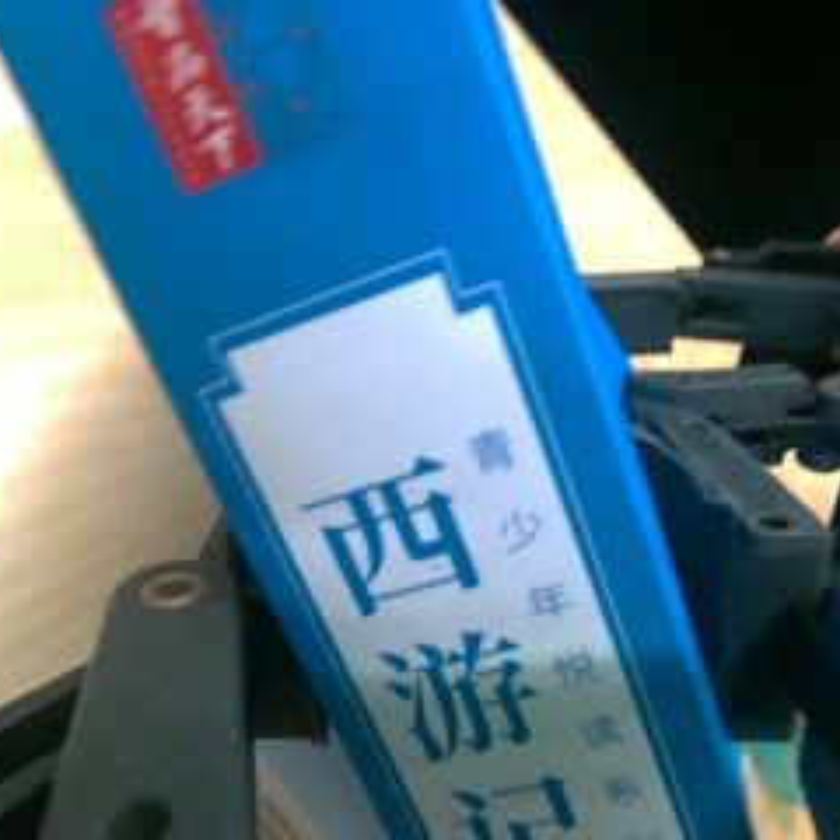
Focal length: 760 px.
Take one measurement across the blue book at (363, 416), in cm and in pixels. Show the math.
Physical size ≈ 3.6 cm
Edge pixels: (217, 488), (588, 308)
Size in pixels = √((588 − 217)² + (488 − 308)²) = 412 px
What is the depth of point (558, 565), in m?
0.068
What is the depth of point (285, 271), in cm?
6.1
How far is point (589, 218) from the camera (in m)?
0.391
